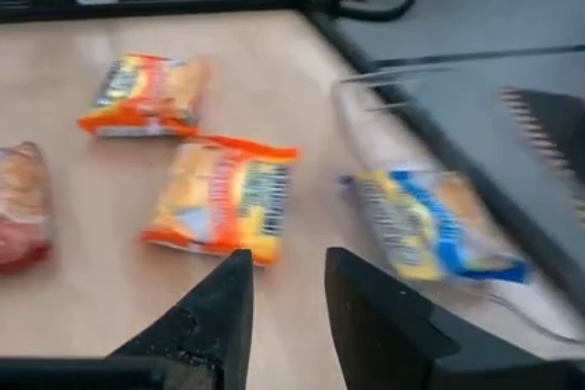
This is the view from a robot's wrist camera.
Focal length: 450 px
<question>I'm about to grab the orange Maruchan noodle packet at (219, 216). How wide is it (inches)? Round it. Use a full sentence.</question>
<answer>In reality, the orange Maruchan noodle packet at (219, 216) is 4 in wide.</answer>
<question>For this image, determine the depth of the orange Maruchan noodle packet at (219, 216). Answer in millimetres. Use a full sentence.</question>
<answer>Seen from the camera, the orange Maruchan noodle packet at (219, 216) lies at a depth of 354 mm.</answer>
